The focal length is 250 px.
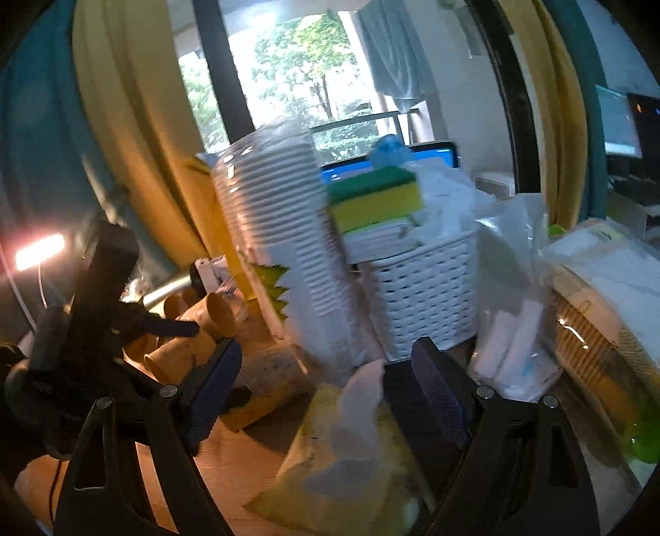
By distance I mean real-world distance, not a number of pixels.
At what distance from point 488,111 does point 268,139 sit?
168.7cm

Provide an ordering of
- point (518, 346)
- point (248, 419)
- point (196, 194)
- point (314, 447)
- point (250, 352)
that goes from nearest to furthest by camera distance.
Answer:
point (314, 447)
point (518, 346)
point (248, 419)
point (250, 352)
point (196, 194)

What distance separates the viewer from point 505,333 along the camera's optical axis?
0.16 m

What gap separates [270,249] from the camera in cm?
18.1

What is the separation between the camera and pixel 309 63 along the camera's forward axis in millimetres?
1891

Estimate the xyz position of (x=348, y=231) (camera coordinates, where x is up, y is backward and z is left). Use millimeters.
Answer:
(27, -171, -15)

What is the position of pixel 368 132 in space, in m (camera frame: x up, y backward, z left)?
(1.238, -2.016, -0.366)

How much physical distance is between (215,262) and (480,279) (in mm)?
434

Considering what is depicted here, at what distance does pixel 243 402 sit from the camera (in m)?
0.18

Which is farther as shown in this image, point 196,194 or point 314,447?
point 196,194

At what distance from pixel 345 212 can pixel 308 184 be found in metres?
0.03

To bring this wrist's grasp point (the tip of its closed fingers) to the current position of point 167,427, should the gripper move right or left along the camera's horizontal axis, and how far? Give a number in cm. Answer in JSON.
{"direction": "left", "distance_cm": 4.7}

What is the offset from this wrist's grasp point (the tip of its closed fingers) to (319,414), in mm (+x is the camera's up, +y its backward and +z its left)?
(-54, -13, 6)

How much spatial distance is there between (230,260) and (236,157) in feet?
0.64

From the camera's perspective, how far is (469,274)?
19.2cm

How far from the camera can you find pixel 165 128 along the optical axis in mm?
331

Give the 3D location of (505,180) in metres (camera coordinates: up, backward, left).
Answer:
(0.572, -1.239, -1.127)

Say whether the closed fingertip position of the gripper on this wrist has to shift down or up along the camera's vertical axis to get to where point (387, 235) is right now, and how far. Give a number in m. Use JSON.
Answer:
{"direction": "up", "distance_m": 0.061}

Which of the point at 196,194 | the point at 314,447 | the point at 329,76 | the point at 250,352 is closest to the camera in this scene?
the point at 314,447

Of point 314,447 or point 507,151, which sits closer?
point 314,447

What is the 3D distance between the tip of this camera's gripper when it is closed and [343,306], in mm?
81

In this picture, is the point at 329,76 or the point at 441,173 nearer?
the point at 441,173

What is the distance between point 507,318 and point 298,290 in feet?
0.54

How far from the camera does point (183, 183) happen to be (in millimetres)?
393

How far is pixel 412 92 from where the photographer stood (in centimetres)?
102.2

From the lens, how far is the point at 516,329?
0.15 meters

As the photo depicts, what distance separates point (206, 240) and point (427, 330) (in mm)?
432
